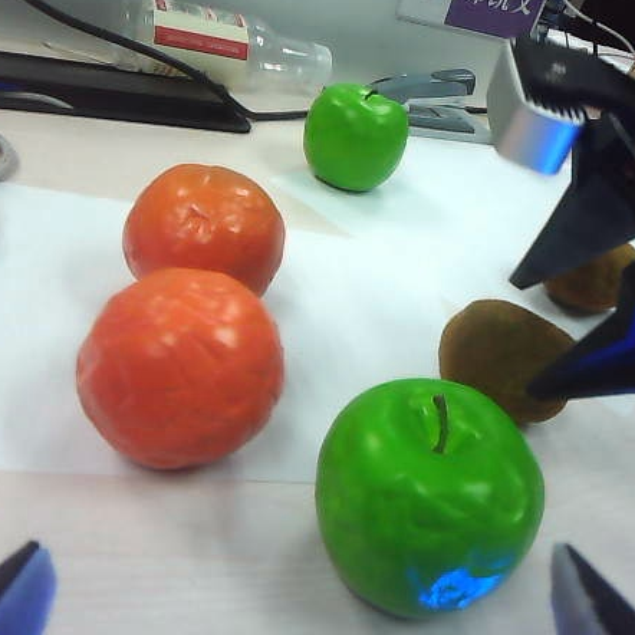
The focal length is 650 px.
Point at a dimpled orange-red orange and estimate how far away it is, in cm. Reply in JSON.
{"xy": [181, 351], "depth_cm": 22.7}
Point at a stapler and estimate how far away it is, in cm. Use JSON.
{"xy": [430, 96], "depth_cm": 66.9}
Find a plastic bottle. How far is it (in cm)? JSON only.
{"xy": [226, 45], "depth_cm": 58.2}
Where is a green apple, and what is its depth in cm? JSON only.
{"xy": [430, 490], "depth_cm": 20.4}
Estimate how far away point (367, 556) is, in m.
0.210
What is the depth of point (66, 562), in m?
0.221
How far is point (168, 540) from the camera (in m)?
0.237
